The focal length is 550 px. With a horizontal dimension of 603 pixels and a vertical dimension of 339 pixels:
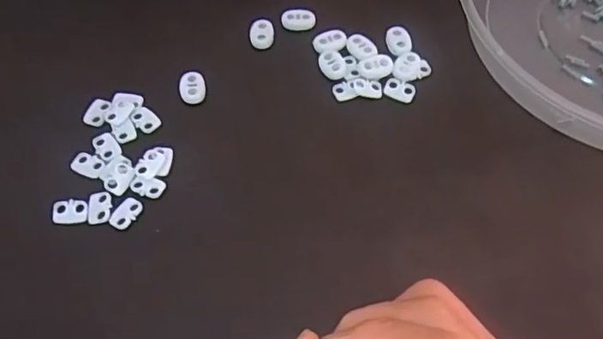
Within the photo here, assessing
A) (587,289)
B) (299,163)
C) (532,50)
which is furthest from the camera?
(532,50)

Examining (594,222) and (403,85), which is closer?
(594,222)

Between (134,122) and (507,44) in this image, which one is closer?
(134,122)

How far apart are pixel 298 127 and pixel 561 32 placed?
0.191 meters

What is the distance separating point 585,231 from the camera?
29.6 centimetres

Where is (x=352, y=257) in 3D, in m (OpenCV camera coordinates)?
(0.028, 0.048, 0.303)

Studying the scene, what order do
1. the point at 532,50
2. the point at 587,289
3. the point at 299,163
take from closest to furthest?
the point at 587,289
the point at 299,163
the point at 532,50

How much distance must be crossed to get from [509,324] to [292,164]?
146mm

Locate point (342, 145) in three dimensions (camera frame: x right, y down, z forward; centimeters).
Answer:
(2.5, -1.5, 33.5)

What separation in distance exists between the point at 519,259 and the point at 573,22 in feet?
0.614

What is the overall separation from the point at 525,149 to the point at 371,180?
90 mm

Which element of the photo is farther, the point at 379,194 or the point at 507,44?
the point at 507,44

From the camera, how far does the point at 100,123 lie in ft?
1.104

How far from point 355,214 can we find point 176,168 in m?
0.107

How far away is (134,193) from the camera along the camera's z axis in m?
0.310

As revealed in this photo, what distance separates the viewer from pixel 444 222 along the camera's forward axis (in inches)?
12.00

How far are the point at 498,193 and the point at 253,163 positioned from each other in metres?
0.141

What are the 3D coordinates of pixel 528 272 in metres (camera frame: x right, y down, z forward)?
(0.117, 0.053, 0.287)

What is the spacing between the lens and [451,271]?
290 millimetres

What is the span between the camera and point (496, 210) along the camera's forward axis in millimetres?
303

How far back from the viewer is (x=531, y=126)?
1.077 ft

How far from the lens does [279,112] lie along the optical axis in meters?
0.347

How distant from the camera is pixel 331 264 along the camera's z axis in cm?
30.2
